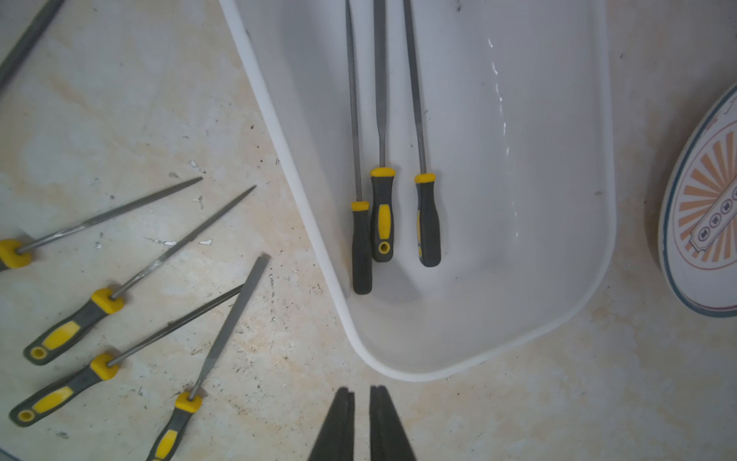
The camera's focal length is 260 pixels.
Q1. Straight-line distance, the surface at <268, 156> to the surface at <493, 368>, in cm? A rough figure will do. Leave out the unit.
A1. 25

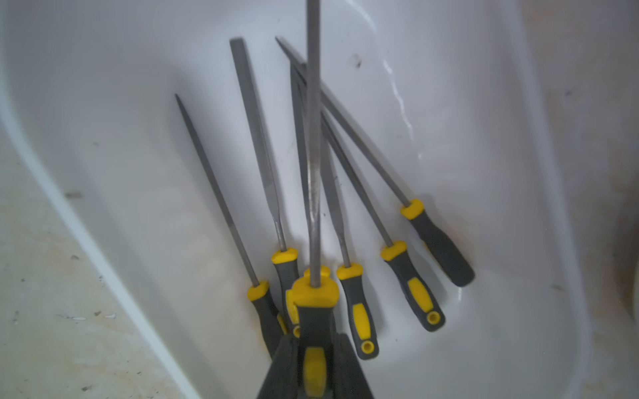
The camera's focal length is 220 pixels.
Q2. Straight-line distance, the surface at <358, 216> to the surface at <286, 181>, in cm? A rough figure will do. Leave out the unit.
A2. 5

